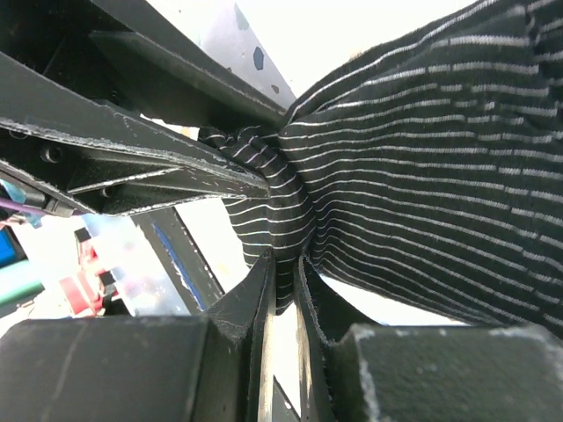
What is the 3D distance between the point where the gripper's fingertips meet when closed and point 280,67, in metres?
0.083

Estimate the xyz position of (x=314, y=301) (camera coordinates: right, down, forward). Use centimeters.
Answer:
(0.7, 2.2, 9.0)

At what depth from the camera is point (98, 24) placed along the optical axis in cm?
11.4

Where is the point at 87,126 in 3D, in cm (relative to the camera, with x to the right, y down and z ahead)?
(-6.1, -2.7, 10.4)

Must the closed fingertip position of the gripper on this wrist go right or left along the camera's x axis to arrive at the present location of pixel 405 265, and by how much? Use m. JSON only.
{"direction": "right", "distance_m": 0.041}

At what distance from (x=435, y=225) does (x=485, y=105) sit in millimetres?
36

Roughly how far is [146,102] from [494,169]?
135 millimetres

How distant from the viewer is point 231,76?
13.2 centimetres

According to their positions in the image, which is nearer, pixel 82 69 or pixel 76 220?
pixel 82 69

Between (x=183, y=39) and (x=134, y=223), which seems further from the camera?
(x=134, y=223)

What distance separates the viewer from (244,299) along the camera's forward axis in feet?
0.298

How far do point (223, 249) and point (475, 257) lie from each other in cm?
20.2

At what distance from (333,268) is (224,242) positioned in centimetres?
13.7

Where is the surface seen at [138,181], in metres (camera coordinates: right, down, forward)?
(-0.065, -0.015, 0.148)

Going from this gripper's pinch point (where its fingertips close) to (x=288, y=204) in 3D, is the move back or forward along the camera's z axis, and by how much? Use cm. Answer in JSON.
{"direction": "back", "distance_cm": 1.9}

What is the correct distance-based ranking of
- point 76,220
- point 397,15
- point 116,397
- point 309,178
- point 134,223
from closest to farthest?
point 116,397
point 397,15
point 309,178
point 134,223
point 76,220

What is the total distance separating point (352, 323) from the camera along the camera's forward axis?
7.4cm

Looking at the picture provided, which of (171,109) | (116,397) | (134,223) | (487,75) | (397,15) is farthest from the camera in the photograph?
(134,223)

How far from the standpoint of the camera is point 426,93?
0.090 m

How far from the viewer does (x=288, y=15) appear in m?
0.135

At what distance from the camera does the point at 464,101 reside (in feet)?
0.279

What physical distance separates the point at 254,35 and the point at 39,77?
0.291 feet

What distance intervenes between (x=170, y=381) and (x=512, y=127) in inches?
3.52

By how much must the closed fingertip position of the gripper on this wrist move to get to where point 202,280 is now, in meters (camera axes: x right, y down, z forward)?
(-0.081, 0.043, 0.184)

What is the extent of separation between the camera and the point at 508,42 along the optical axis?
0.074m

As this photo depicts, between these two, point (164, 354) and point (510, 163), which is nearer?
point (164, 354)

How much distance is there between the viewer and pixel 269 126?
0.140 metres
